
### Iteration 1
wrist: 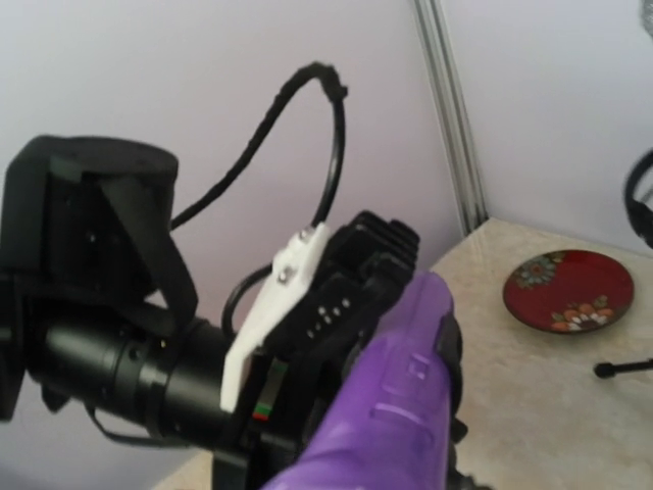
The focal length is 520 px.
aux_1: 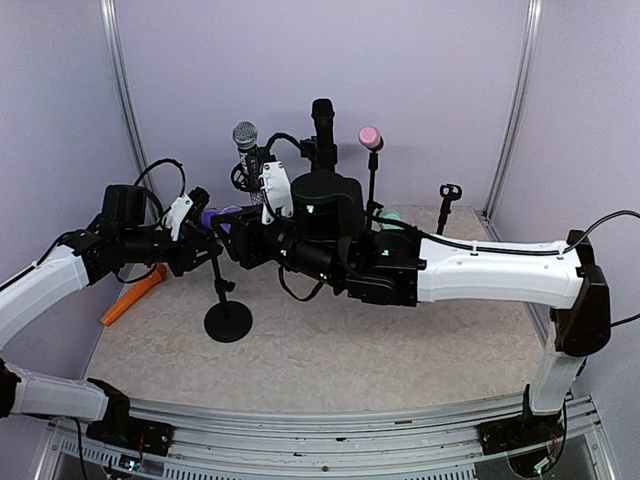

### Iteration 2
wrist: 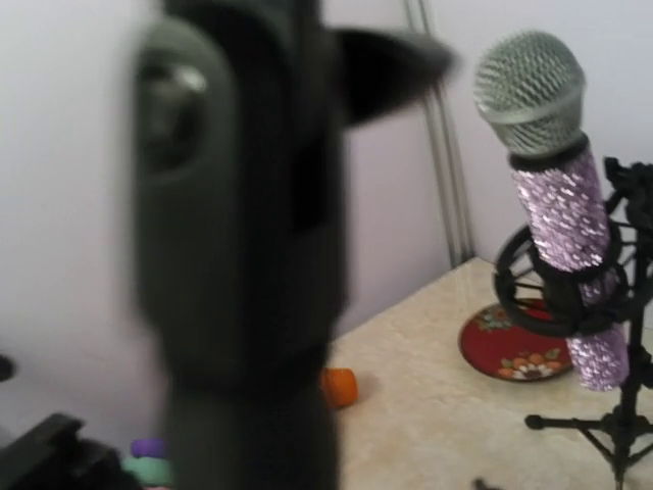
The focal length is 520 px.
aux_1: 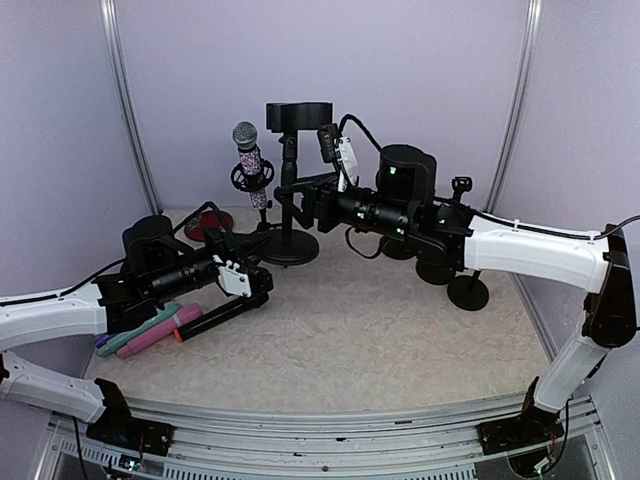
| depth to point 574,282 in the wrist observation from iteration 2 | 10 in |
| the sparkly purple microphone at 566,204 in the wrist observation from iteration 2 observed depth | 9 in |
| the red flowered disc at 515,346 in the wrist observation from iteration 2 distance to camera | 24 in |
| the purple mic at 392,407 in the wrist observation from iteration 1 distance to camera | 5 in |
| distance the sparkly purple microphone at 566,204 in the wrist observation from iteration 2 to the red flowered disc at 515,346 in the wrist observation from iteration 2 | 17 in |
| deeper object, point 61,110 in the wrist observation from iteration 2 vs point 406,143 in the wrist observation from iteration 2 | point 406,143 in the wrist observation from iteration 2 |
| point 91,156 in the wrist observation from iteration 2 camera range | 22 in |
